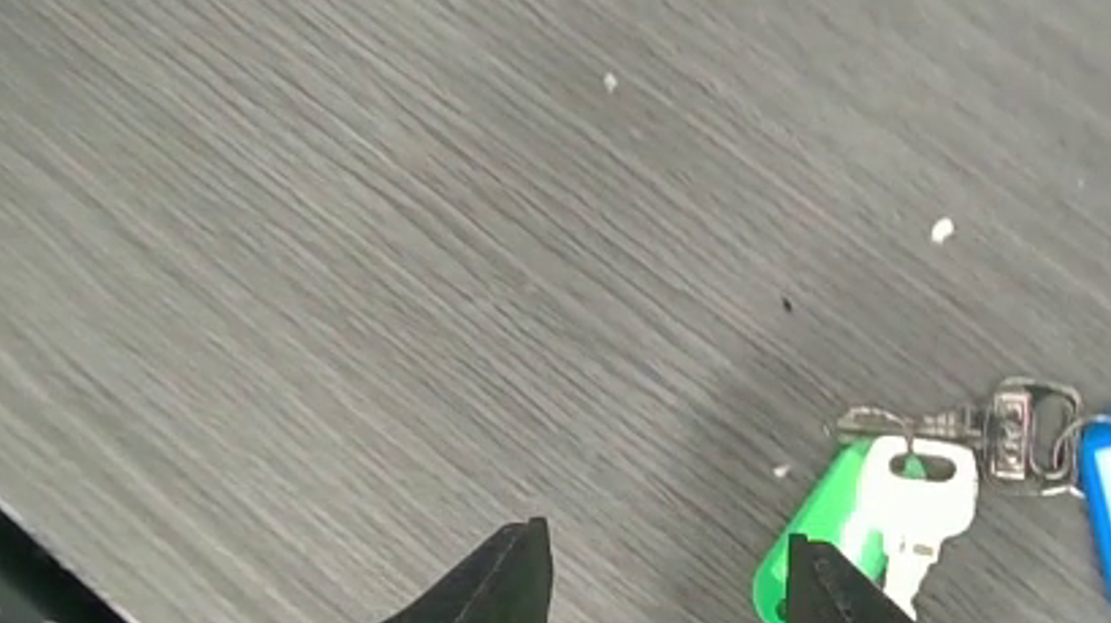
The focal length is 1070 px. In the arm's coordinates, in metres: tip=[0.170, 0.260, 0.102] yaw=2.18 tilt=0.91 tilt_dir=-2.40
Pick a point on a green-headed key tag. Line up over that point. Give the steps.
Green-headed key tag: pixel (825, 516)
Going straight down, the gripper lands at: (734, 528)
Offset right in the picture ≈ 0.020 m
Offset up in the picture ≈ 0.003 m
Picture right, in the arm's axes = (cos(yaw), sin(yaw)) = (cos(2.18), sin(2.18)) = (-0.572, 0.820)
Picture up, in the arm's axes = (-sin(yaw), cos(yaw)) = (-0.820, -0.572)
Move = offset right × picture right + offset up × picture up = 0.020 × (-0.572, 0.820) + 0.003 × (-0.820, -0.572) = (-0.014, 0.015) m
Target = tip + move = (0.170, 0.260) + (-0.014, 0.015) = (0.156, 0.275) m
Length of the move = √((-0.014)² + 0.015²) = 0.021 m
Lined up before the move (within 0.02 m)? 0.021 ≥ 0.02, so no
